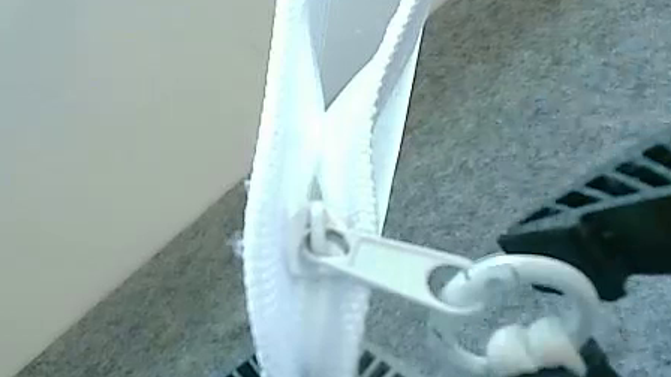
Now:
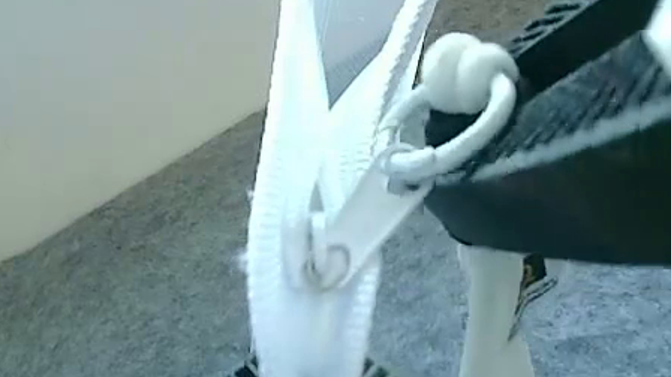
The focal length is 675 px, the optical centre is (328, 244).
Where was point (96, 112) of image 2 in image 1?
[9, 262]
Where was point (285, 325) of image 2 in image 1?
moved
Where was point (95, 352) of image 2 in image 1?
out of view
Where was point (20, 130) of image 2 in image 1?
out of view
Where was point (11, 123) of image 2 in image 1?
out of view
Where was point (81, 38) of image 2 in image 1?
out of view
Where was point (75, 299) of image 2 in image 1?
out of view
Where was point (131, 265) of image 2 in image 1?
out of view
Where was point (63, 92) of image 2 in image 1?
out of view
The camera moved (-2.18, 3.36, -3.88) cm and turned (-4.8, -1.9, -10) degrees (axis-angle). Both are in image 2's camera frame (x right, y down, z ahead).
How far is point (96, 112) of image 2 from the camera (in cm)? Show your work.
Match in image 1: (9, 262)
Lens distortion: small
Corrected for the turn = (9, 262) rotated by (4.8, 1.9, 10) degrees = (41, 153)
Disparity in x = 41 - 96 = -55 px
Pixels from centre = 41 - 328 = -287 px
Depth = (focal length * move right - pixels from centre * move ahead) / disparity = (675 * (-2.18) - (-287) * (-3.88)) / (-55) = (-1471.5 - 1113.56) / (-55) = -2585.06 / (-55) = 47.0 cm
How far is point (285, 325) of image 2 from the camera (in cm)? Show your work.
Match in image 1: it moved, so can't triangulate
Depth by eye ≈ 11.7 cm
